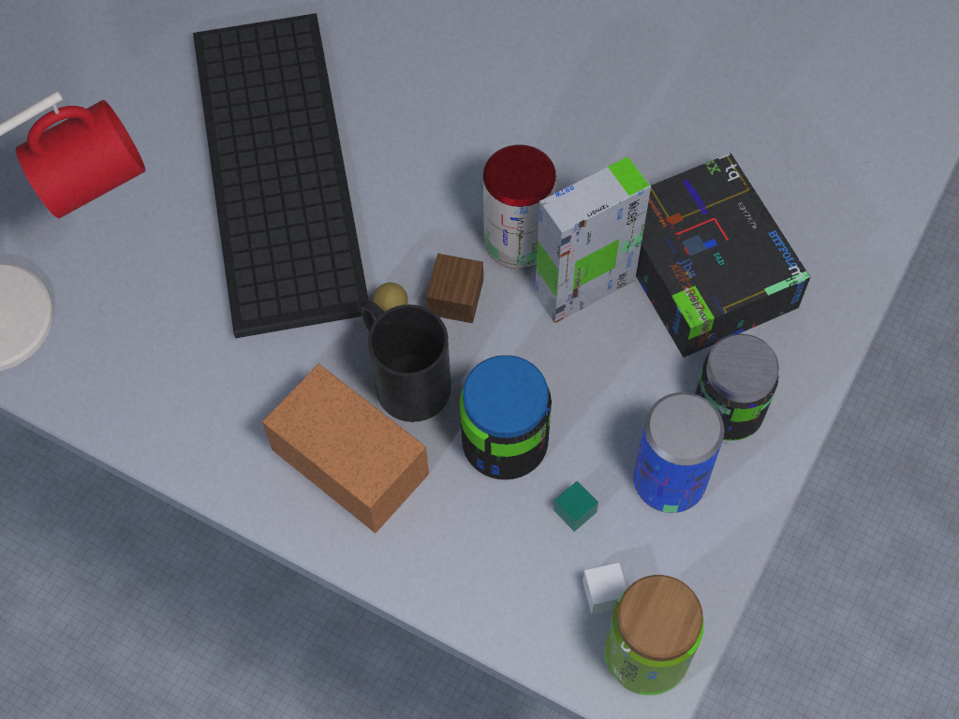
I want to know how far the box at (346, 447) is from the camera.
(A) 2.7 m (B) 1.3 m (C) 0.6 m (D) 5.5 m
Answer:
B
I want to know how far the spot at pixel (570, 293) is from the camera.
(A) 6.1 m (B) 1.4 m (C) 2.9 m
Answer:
B
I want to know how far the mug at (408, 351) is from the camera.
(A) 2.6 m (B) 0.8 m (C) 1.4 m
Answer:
C
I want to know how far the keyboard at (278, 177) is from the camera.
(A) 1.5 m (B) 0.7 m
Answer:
A
